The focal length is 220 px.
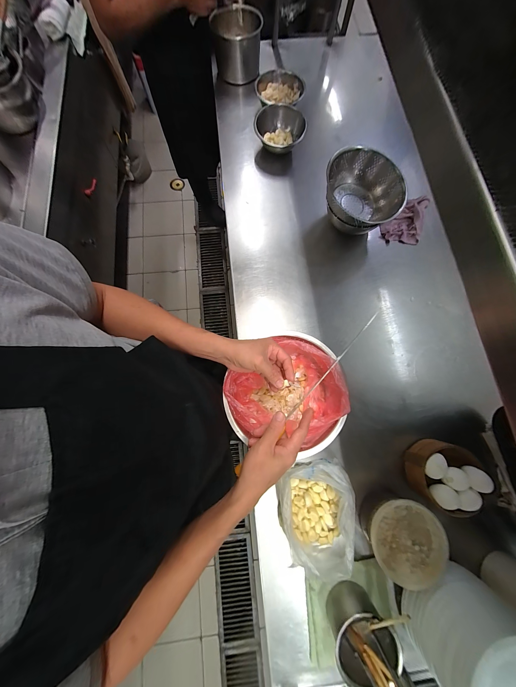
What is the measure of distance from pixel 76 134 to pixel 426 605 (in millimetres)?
2123

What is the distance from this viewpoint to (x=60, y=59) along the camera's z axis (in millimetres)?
870

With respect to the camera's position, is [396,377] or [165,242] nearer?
[396,377]

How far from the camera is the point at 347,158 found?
1.967 feet

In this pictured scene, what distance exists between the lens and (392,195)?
0.60m

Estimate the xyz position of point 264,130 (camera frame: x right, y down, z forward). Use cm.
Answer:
(2.1, -73.6, 74.9)

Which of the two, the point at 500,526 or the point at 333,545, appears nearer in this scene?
the point at 333,545

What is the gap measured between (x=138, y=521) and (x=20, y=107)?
143.7 cm

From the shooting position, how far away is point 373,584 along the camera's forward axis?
0.48m

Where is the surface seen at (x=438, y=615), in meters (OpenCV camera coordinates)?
(0.334, 0.501, 0.400)

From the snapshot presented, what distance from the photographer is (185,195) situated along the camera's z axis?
1.72m

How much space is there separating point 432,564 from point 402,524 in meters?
0.08

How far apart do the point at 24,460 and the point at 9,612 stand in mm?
81

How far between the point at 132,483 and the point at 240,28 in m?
1.36

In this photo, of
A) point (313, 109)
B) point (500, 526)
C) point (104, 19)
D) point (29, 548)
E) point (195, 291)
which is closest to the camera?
point (29, 548)

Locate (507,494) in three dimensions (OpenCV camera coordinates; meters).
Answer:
(0.600, 0.365, 0.521)

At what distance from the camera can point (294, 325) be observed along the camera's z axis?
2.061 feet

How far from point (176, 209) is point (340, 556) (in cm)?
211.7

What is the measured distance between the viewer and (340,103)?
0.89 m

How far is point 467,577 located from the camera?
1.441 feet

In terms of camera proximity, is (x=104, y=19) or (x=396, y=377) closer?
(x=396, y=377)

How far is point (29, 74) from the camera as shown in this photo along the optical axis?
876 millimetres

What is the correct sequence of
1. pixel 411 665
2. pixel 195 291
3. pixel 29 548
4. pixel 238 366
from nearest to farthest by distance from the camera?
1. pixel 29 548
2. pixel 238 366
3. pixel 411 665
4. pixel 195 291
